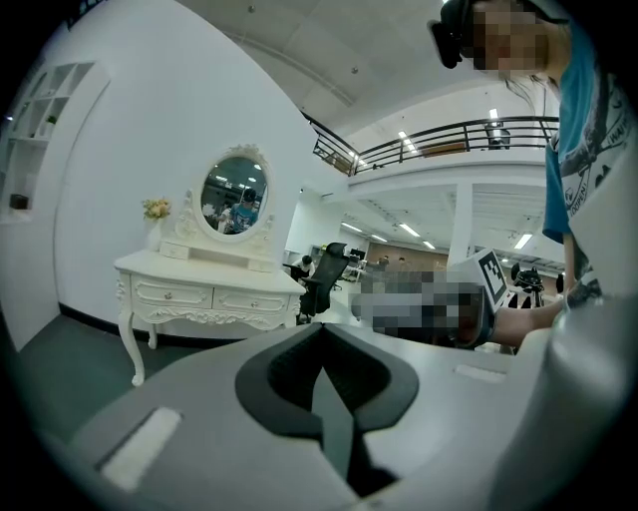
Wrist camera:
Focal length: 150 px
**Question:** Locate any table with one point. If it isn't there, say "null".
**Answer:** [209, 290]

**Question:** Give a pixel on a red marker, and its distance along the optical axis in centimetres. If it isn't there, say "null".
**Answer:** null

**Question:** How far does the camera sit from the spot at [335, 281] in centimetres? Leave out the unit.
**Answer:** 151.1

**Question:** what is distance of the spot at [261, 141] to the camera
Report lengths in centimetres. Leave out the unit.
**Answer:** 90.4

